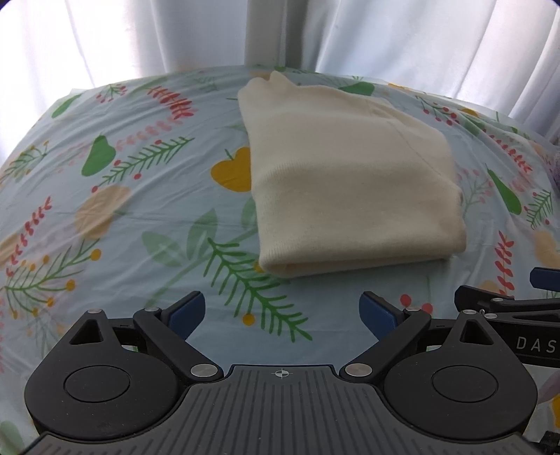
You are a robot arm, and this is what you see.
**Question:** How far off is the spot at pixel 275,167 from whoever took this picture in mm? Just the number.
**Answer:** 218

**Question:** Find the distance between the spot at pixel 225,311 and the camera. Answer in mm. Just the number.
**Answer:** 200

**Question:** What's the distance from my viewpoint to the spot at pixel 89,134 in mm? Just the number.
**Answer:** 320

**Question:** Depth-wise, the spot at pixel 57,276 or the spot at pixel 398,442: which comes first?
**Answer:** spot at pixel 398,442

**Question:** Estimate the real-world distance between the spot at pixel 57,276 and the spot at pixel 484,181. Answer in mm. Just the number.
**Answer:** 555

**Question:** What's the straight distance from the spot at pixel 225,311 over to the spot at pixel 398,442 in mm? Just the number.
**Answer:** 179

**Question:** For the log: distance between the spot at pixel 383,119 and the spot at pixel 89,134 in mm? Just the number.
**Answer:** 432

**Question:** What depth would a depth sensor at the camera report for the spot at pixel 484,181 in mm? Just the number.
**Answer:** 293

